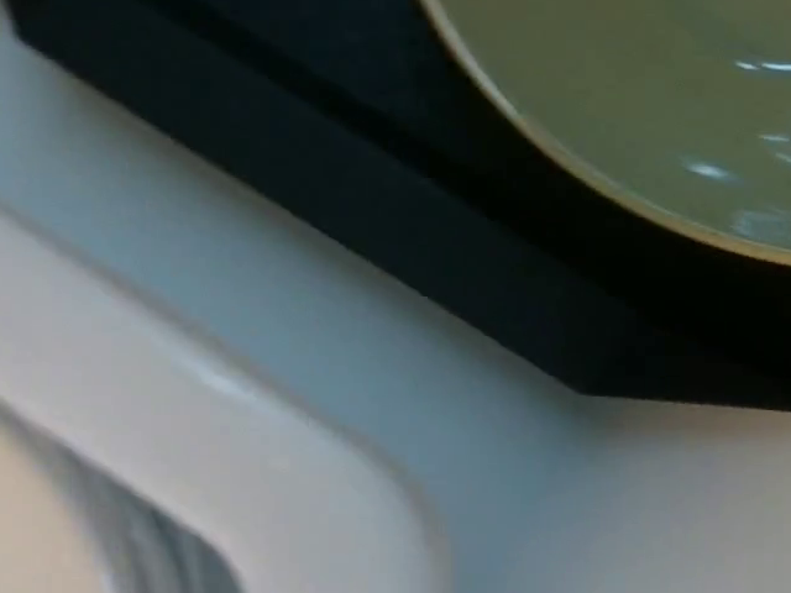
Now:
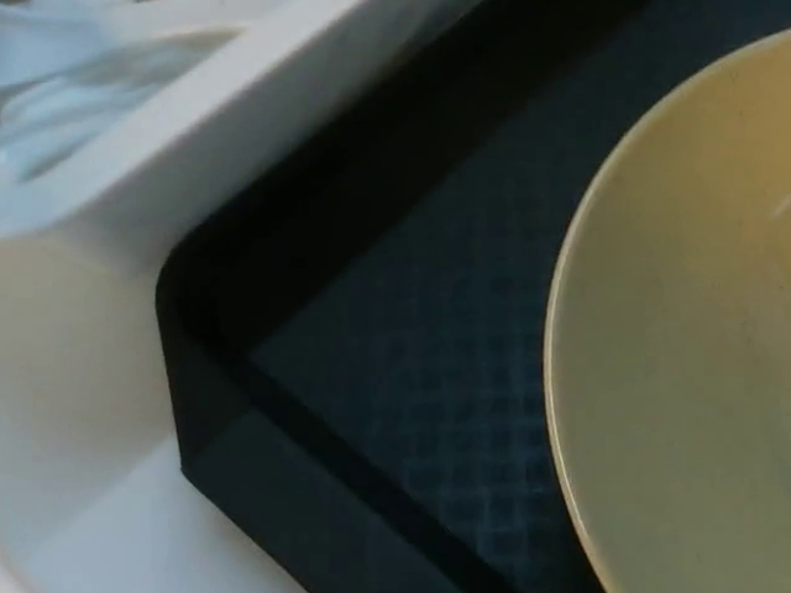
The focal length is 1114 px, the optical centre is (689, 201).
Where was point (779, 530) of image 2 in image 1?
[662, 40]
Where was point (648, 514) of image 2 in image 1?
[516, 16]
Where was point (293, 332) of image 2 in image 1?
out of view
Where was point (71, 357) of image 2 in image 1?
out of view
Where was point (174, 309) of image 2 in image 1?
out of view
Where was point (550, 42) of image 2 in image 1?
out of view
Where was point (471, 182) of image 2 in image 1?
out of view
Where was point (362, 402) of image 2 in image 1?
out of view
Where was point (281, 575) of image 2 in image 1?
[153, 136]
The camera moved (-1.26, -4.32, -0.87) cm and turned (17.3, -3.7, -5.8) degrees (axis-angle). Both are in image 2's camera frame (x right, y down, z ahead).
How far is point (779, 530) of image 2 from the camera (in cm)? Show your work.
In image 1: (662, 40)
Lens distortion: small
Corrected for the turn = (662, 40) rotated by (-17.3, 3.7, 5.8) degrees = (734, 380)
Shift in y = 380 − 530 = -150 px
Pixels from centre = 380 − 201 = 179 px
Depth = (focal length × move down − pixels from centre × move ahead) / shift = (1114 × (-4.32) − 179 × (-0.87)) / (-150) = (-4812.48 − (-155.73)) / (-150) = -4656.75 / (-150) = 31.0 cm
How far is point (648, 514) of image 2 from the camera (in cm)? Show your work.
In image 1: (516, 16)
Lens distortion: small
Corrected for the turn = (516, 16) rotated by (-17.3, 3.7, 5.8) degrees = (593, 342)
Shift in y = 342 − 514 = -172 px
Pixels from centre = 342 − 201 = 141 px
Depth = (focal length × move down − pixels from centre × move ahead) / shift = (1114 × (-4.32) − 141 × (-0.87)) / (-172) = (-4812.48 − (-122.67)) / (-172) = -4689.81 / (-172) = 27.3 cm
